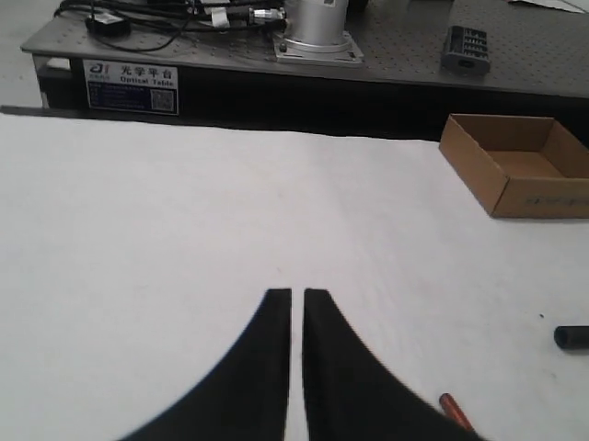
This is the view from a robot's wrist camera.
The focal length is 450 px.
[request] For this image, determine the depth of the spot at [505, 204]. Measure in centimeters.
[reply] Roughly 47.9 centimeters from the viewpoint.
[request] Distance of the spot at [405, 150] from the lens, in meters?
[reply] The spot at [405, 150] sits about 0.582 meters away.
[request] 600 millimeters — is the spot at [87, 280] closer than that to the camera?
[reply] Yes.
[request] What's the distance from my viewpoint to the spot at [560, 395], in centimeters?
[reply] It's roughly 32.3 centimeters from the lens.
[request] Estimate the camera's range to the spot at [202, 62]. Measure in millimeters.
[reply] The spot at [202, 62] sits about 589 millimeters away.
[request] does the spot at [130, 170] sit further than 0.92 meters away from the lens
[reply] No.
